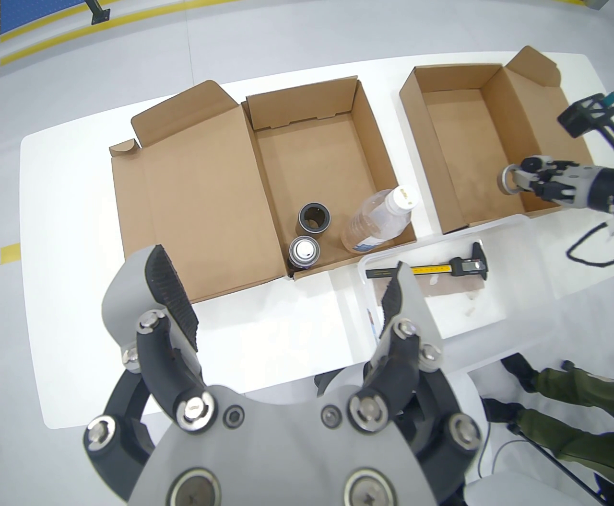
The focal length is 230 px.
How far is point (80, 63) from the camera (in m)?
1.356
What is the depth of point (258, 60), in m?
1.381
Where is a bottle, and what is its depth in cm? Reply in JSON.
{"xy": [384, 215], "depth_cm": 27.6}
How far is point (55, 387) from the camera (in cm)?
37.7
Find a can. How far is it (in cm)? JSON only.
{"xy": [303, 252], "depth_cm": 32.0}
